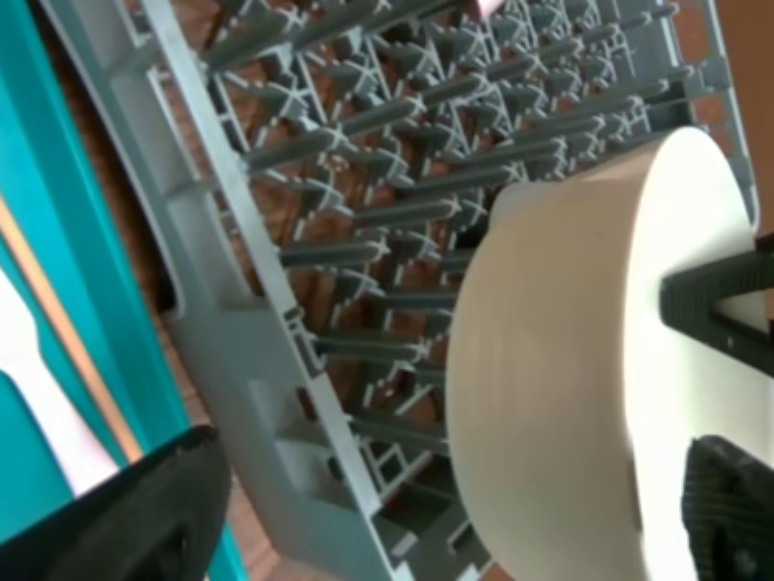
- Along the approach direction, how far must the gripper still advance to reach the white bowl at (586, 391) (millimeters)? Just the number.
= 40
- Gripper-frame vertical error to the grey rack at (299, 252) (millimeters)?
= down 76
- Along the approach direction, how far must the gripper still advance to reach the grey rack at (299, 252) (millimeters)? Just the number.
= 212
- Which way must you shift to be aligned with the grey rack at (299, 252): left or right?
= left
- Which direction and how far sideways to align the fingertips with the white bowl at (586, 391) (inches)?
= right 1.2
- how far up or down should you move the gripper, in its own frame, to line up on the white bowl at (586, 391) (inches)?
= down 0.8
